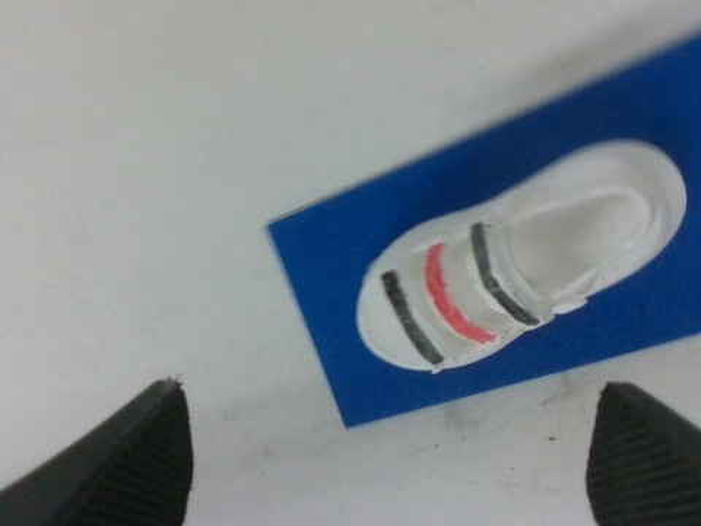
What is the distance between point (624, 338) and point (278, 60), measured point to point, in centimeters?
roughly 19.4 centimeters
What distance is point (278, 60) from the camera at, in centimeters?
roughly 30.5 centimeters
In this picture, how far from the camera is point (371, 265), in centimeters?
roughly 29.2 centimeters
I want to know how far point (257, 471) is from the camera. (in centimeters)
roughly 33.6 centimeters
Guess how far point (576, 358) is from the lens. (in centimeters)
roughly 27.7 centimeters
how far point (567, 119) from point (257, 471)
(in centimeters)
roughly 22.3 centimeters
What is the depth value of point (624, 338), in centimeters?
roughly 27.0 centimeters
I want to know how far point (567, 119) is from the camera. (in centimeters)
roughly 26.6 centimeters
